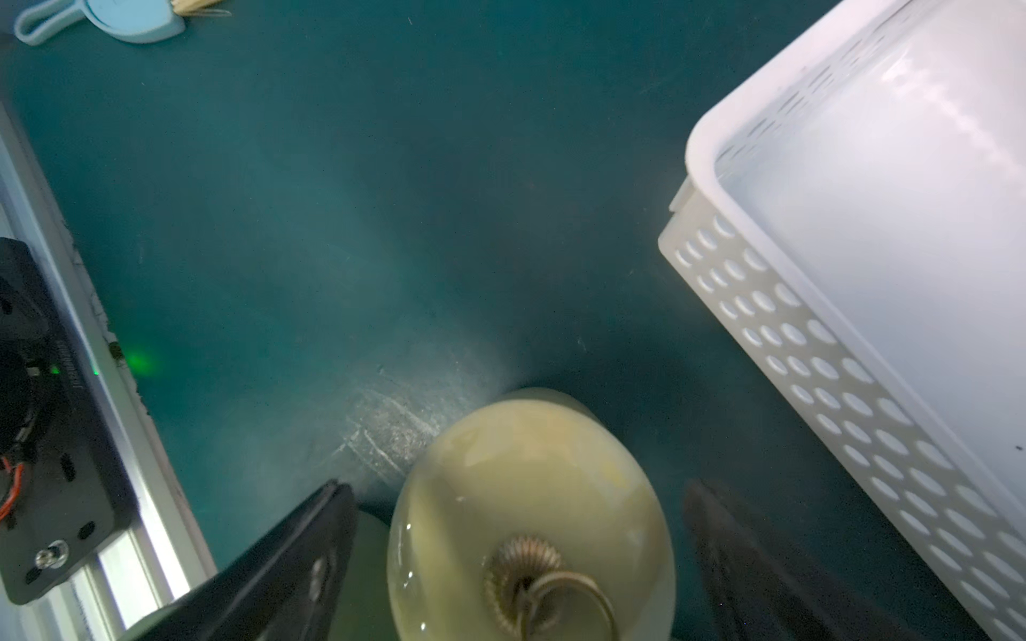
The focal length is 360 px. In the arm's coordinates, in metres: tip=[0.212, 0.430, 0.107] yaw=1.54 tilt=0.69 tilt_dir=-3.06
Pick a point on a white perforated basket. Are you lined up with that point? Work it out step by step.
White perforated basket: at (805, 343)
Spot straight below the gripper: (514, 512)
Gap right in the picture ≈ 0.107 m
Gap up in the picture ≈ 0.046 m
Picture right, in the arm's axes = (cos(yaw), sin(yaw)) = (cos(1.54), sin(1.54)) = (0.031, 1.000)
Picture up, in the arm's axes = (-sin(yaw), cos(yaw)) = (-1.000, 0.031)
Move = gap right * picture right + gap up * picture up = 0.107 * (0.031, 1.000) + 0.046 * (-1.000, 0.031) = (-0.043, 0.108) m
Goal = tip + move = (0.212, 0.430) + (-0.043, 0.108) = (0.169, 0.538) m
Length of the move = sqrt((-0.043)^2 + 0.108^2) = 0.116 m
Lined up (within 0.02 m)? 0.116 >= 0.02, so no
